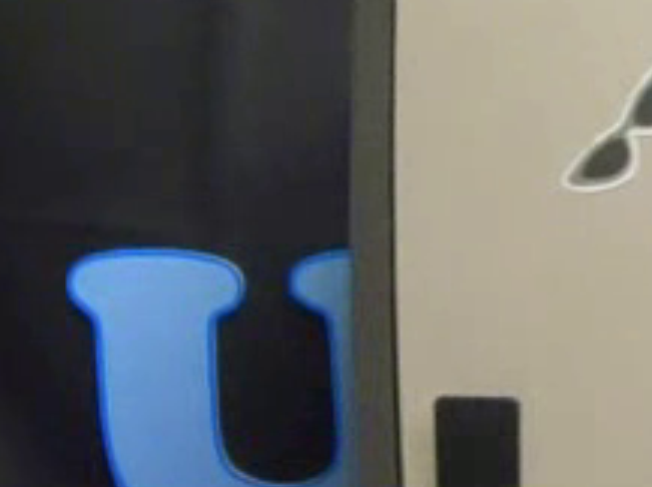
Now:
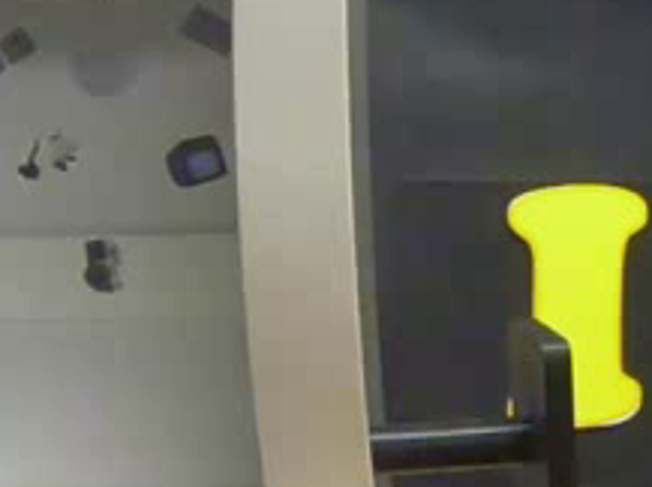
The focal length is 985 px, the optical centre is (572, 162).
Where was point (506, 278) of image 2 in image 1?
out of view
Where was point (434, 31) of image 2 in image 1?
out of view
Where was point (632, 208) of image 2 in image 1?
out of view
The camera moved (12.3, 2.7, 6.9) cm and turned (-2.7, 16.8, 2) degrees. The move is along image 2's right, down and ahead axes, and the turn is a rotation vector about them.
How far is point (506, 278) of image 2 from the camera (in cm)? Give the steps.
Match in image 1: out of view, so can't triangulate
Depth ≈ 111.4 cm
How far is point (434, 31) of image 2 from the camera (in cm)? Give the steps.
Match in image 1: out of view, so can't triangulate
Depth ≈ 108.6 cm
